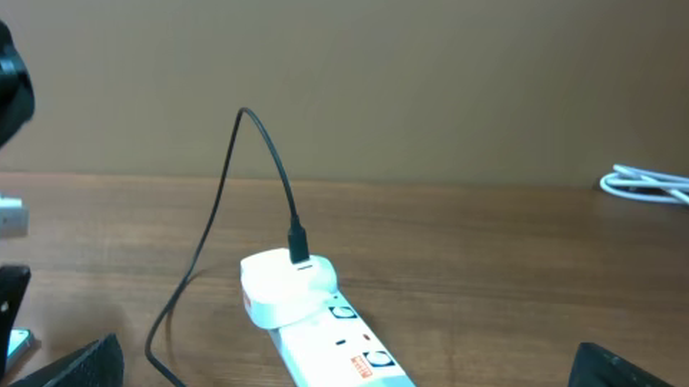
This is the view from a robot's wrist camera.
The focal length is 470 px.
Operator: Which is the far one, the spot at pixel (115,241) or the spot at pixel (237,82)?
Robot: spot at pixel (237,82)
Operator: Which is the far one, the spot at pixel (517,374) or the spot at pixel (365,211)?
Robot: spot at pixel (365,211)
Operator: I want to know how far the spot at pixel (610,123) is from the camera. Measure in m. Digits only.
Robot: 0.586
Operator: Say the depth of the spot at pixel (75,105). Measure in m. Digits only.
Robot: 0.624
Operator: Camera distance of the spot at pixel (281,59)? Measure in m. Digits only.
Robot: 0.579
